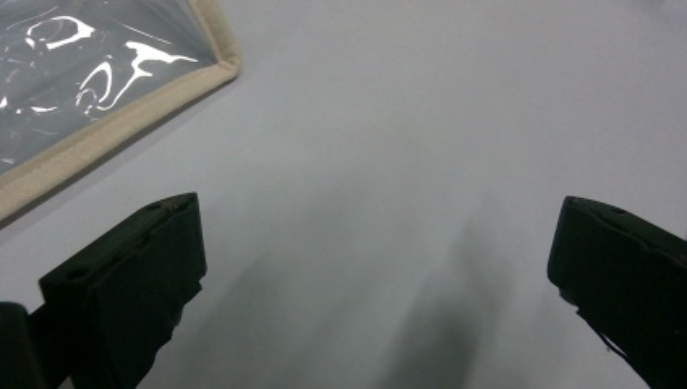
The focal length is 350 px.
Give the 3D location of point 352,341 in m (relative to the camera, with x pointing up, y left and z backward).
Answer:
(-0.044, -0.003, -0.105)

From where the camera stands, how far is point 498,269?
0.410 feet

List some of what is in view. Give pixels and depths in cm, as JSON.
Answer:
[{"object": "bag", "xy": [89, 89], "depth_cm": 13.2}]

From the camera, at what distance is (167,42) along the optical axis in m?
0.158

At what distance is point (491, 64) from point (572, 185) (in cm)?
7.8

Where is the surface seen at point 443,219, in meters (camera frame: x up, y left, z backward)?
(-0.009, -0.037, -0.132)

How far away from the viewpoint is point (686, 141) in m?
0.180

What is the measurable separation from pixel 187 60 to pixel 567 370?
0.184 metres

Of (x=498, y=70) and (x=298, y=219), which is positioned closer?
(x=298, y=219)

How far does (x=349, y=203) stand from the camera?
0.426 feet

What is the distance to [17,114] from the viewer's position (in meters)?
0.121

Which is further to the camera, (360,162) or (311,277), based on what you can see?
(360,162)

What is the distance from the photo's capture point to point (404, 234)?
0.127 m

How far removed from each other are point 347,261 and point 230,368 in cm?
4.6

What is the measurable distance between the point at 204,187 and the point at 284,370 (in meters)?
0.066

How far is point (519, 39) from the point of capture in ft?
0.674

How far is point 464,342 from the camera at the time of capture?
0.110 meters
